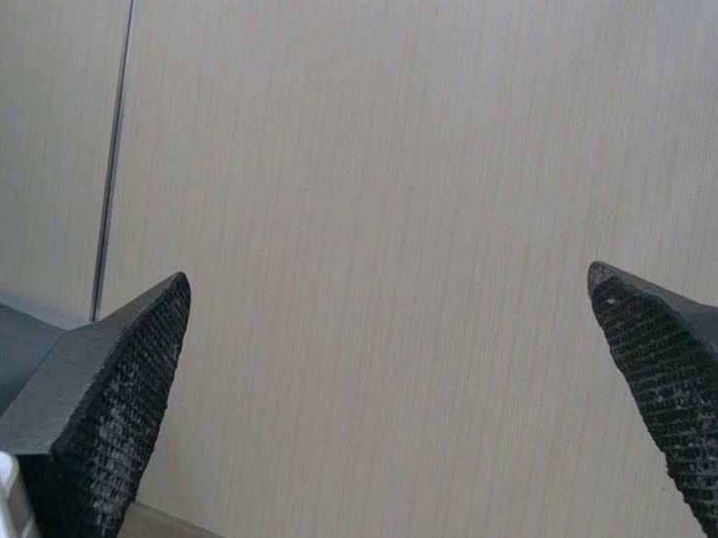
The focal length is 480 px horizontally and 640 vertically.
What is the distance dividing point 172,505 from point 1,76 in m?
0.809

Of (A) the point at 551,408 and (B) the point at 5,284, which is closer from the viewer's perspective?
(A) the point at 551,408

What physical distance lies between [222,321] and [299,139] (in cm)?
31.6

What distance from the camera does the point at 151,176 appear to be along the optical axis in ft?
3.248

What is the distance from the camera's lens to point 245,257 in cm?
95.2

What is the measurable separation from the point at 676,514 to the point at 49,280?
4.204ft

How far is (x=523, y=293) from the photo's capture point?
83.0cm

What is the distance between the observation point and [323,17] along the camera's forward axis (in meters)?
0.874

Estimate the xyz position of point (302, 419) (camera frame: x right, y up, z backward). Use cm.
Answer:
(-11.0, -22.3, -94.6)

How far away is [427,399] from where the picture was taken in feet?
2.904

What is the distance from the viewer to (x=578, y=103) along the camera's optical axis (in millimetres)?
774

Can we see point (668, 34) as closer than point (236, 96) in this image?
Yes

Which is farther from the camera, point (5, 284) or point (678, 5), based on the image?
point (5, 284)

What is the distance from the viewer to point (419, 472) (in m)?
0.898

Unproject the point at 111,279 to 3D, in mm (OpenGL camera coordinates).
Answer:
(-534, -18, -1032)

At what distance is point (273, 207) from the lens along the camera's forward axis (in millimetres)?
932

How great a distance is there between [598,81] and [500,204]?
0.666 ft

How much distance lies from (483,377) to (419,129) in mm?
347

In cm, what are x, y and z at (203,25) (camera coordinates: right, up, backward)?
(-30.2, 35.6, -93.8)

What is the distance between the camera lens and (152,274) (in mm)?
1018

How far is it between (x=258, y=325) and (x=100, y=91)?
50.4 centimetres
